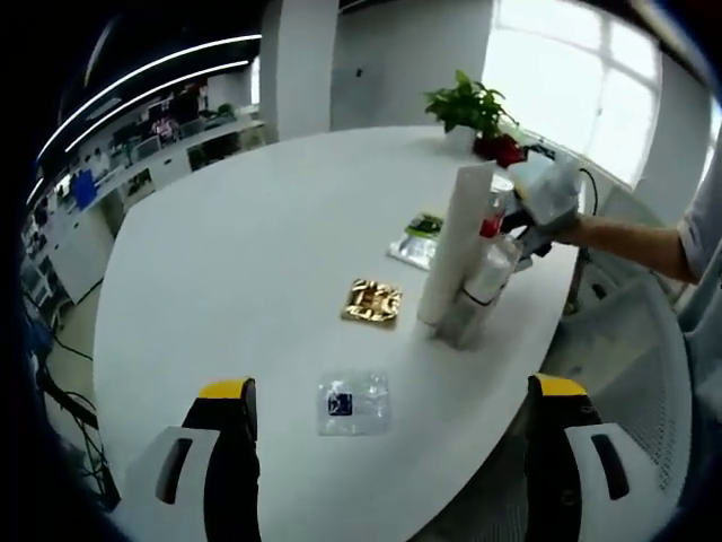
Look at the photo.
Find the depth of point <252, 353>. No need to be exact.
22 centimetres.
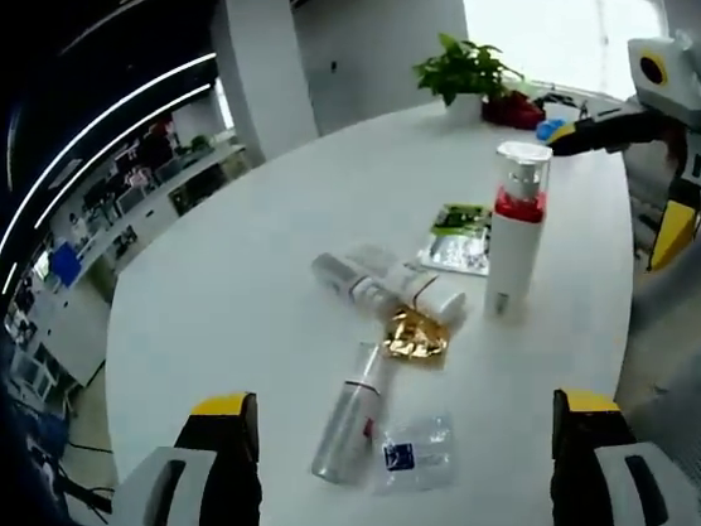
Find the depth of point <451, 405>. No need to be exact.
18 centimetres.
